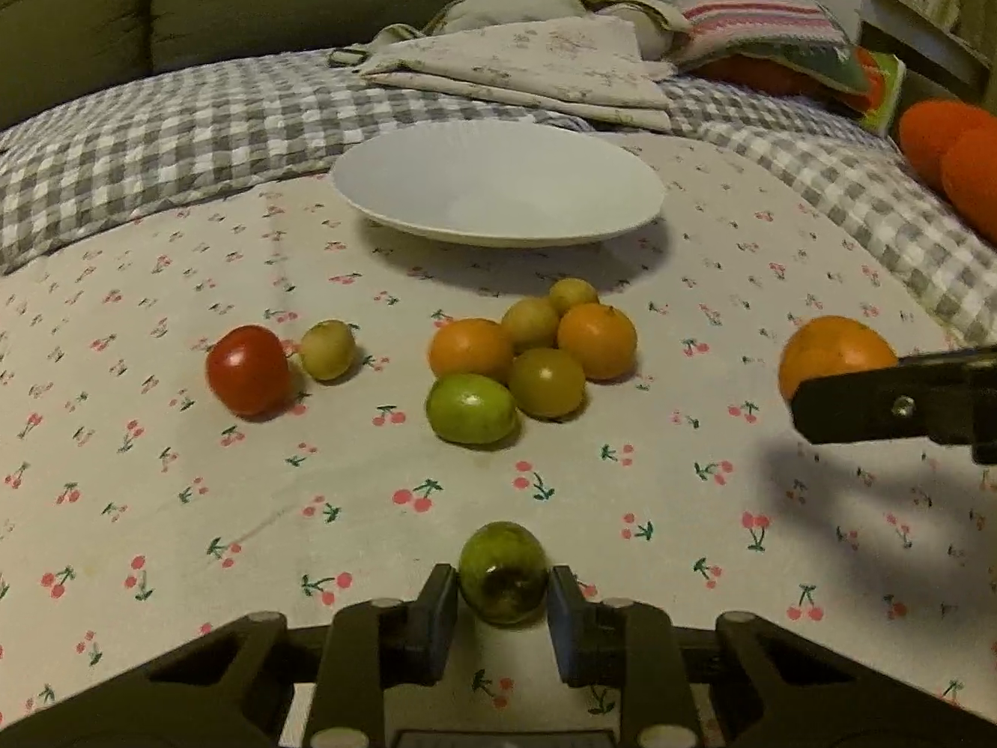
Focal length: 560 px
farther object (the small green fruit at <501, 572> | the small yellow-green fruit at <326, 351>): small yellow-green fruit
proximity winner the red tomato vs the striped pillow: red tomato
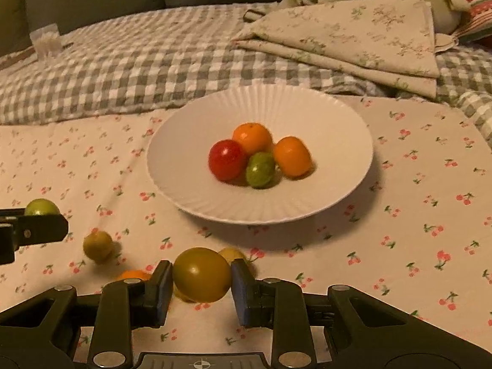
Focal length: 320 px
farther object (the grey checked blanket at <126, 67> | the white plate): grey checked blanket
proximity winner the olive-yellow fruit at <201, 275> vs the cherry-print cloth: olive-yellow fruit
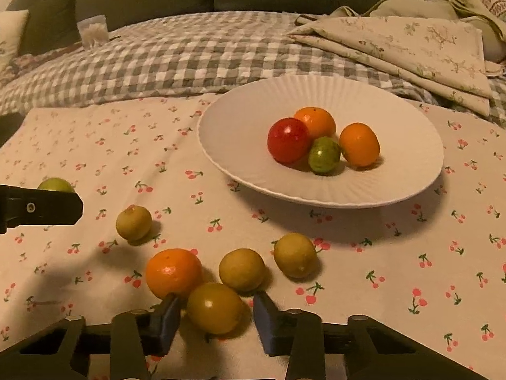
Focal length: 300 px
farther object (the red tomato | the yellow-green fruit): red tomato
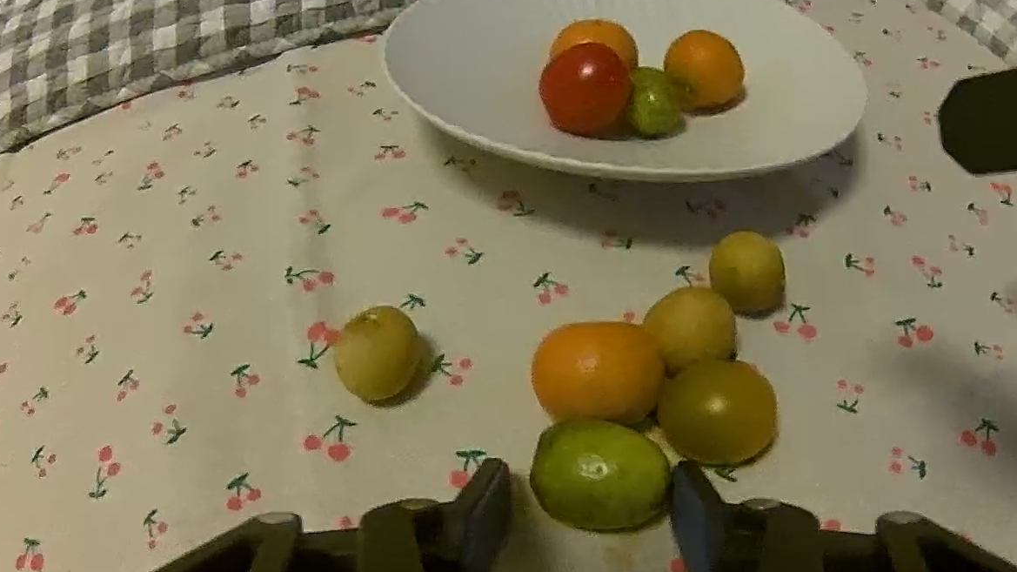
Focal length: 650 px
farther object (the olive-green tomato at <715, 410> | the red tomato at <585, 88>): red tomato
